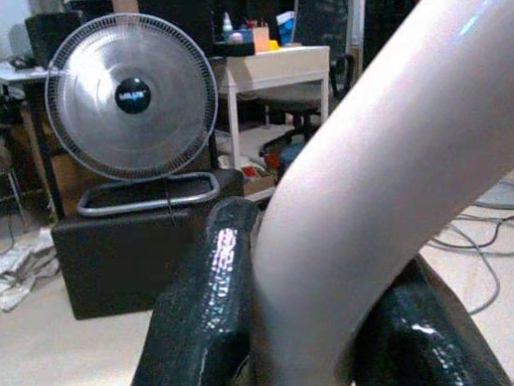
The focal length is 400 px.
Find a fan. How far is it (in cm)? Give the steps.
Location: (131, 85)
Opposite edges: (119, 14), (147, 209)
Size in pixels = √((147 - 119)² + (209 - 14)²) = 197 px
Real size ≈ 49.3 cm
Depth = focal length · real size / size in pixels = 400 · 49.3 / 197 = 100.1 cm
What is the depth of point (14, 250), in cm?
124.0
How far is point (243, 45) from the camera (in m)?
1.253
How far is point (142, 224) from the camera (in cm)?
101.0
